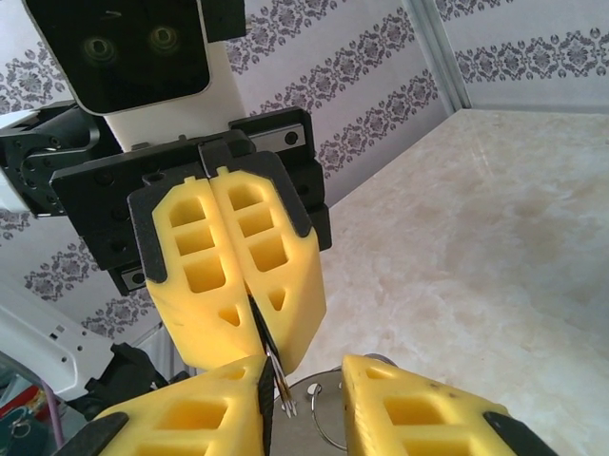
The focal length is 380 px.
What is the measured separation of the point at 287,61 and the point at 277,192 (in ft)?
2.150

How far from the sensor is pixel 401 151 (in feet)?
2.751

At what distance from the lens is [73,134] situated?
212mm

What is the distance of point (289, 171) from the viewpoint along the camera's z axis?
0.167m

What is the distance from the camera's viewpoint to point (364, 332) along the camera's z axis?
45.9 cm

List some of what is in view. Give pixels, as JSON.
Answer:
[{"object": "keyring", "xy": [315, 416]}]

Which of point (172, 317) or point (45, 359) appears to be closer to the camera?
point (172, 317)

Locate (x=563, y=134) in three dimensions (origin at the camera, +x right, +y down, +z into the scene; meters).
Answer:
(0.377, -0.142, 0.539)

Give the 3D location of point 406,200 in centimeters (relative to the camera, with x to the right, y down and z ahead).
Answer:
(17.3, -5.3, 63.5)

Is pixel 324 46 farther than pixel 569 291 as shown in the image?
Yes

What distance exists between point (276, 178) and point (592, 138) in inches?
21.97

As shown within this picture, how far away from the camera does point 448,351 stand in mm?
378

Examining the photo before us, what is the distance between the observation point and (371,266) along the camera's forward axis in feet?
1.806

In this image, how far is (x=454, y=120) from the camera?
0.769 m

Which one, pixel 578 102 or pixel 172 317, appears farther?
pixel 578 102

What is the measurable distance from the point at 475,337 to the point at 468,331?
11mm

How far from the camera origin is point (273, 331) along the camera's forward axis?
0.097m

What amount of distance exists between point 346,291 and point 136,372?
0.292 metres
